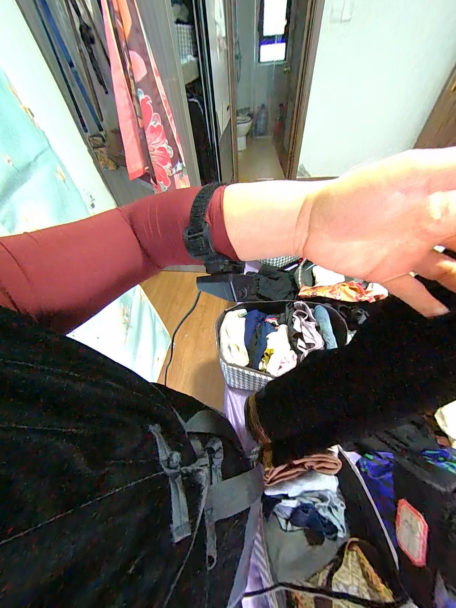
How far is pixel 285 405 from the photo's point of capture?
1.798 ft

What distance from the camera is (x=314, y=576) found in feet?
1.77

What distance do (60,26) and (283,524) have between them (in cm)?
203.2

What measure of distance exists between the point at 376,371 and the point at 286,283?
2.205 feet

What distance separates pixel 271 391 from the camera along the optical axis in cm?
57.8

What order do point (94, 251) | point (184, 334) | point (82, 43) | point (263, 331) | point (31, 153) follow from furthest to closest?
point (184, 334) → point (82, 43) → point (263, 331) → point (31, 153) → point (94, 251)

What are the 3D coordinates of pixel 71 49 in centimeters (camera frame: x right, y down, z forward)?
(-70.2, -114.3, 96.5)

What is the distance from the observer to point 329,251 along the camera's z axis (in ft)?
0.54

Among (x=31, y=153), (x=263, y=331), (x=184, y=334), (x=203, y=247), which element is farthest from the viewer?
(x=184, y=334)

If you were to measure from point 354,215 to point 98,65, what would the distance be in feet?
4.89

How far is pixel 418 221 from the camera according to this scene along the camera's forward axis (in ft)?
0.44

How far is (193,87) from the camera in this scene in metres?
1.63

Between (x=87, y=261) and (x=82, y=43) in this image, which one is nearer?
(x=87, y=261)

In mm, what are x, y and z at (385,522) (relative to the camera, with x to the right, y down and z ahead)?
(400, 553, 543)

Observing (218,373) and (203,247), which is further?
(218,373)

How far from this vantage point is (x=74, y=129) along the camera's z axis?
123.9cm

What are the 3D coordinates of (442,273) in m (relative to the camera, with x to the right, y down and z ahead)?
(0.165, -0.024, 0.166)

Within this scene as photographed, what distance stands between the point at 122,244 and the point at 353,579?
889mm

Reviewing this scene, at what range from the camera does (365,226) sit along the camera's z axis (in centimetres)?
13.6

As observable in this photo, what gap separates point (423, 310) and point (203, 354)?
54.78 inches

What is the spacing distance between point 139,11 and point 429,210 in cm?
129.8

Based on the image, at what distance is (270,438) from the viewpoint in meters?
0.52

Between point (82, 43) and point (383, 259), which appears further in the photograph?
point (82, 43)
